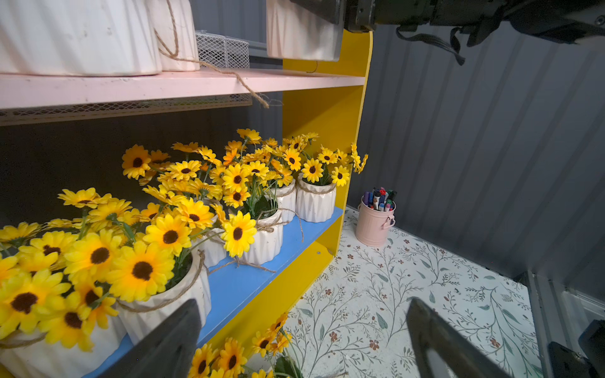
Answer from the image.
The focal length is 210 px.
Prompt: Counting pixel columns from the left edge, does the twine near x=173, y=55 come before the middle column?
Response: Yes.

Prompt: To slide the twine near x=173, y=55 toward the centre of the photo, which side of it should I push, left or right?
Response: Left.

